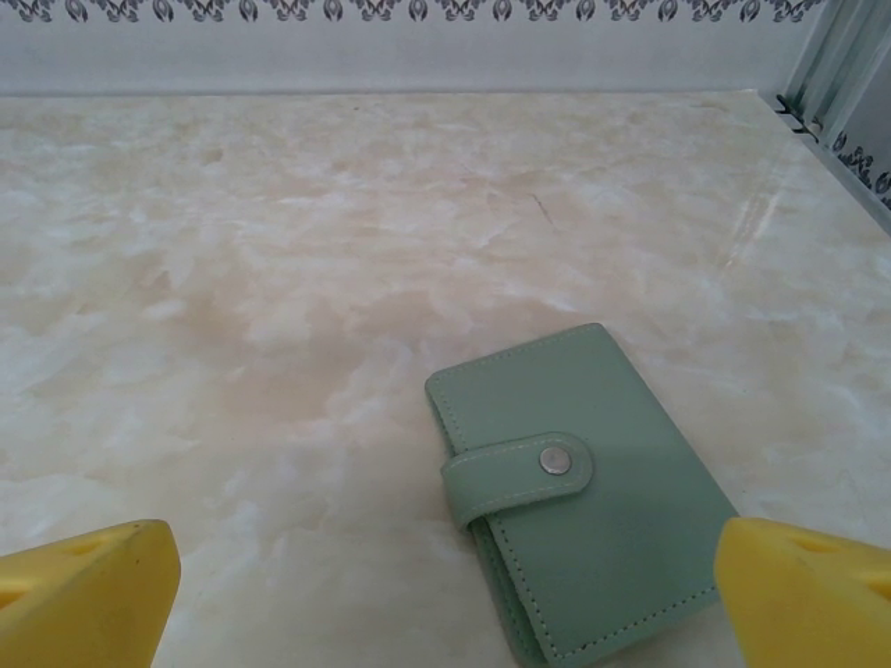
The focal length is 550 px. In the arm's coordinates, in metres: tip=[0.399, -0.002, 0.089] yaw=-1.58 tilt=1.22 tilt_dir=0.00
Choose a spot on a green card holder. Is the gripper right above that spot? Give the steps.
Green card holder: pixel (592, 511)
Where the gripper would land: (450, 666)
Offset right in the picture ≈ 0.044 m
Offset up in the picture ≈ 0.039 m
Picture right, in the arm's axes = (cos(yaw), sin(yaw)) = (cos(-1.58), sin(-1.58)) = (-0.009, -1.000)
Picture up, in the arm's axes = (-sin(yaw), cos(yaw)) = (1.000, -0.009)
Move = offset right * picture right + offset up * picture up = 0.044 * (-0.009, -1.000) + 0.039 * (1.000, -0.009) = (0.039, -0.044) m
New position = tip + move = (0.399, -0.002) + (0.039, -0.044) = (0.438, -0.046) m
Distance to move = sqrt(0.039^2 + (-0.044)^2) = 0.059 m
Lined up (within 0.02 m)? 0.059 >= 0.02, so no
